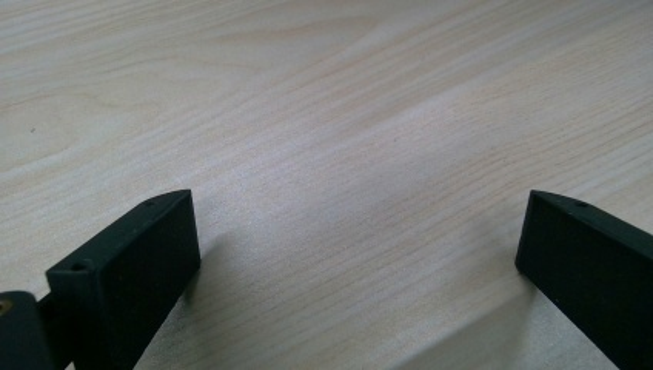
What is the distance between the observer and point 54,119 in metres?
0.165

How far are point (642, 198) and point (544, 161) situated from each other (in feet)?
0.136

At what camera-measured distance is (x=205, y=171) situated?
150 millimetres

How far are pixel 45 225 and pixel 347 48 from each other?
166 millimetres

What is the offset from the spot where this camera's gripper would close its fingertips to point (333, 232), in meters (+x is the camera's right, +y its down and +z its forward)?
(-0.007, 0.013, 0.024)

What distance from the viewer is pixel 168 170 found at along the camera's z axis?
0.151 metres

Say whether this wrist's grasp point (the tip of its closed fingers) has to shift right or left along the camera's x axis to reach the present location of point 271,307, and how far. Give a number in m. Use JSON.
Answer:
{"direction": "left", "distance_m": 0.030}

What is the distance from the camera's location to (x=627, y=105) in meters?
0.162

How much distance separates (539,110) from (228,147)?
0.501 feet

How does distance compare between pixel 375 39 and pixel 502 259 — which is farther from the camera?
pixel 375 39

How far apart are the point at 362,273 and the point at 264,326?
4.1 cm

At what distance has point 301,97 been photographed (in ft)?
0.555

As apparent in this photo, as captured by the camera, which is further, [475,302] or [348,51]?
[348,51]

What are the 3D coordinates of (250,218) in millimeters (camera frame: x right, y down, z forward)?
(-31, 14, 140)

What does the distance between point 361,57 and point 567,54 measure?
0.112 metres

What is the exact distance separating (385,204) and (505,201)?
0.051 metres

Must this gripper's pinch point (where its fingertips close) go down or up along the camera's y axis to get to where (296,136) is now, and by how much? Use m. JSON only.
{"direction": "up", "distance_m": 0.029}

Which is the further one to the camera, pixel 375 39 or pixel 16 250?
pixel 375 39

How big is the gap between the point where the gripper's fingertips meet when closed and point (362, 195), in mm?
32

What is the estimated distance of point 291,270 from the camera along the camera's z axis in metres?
0.129

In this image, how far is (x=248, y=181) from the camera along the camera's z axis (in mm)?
148

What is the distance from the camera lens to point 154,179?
0.149 meters

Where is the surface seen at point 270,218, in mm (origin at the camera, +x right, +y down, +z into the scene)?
(-23, 14, 139)

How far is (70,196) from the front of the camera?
14.5 cm

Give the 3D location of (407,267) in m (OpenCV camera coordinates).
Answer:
(0.032, 0.032, 0.129)
